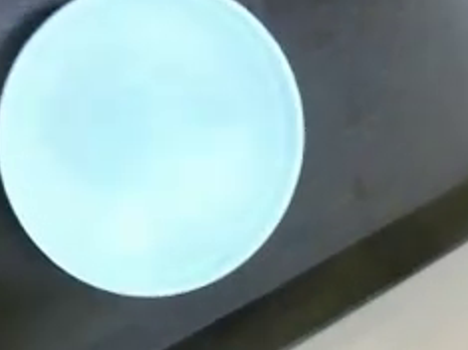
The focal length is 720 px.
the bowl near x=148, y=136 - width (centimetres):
11.4
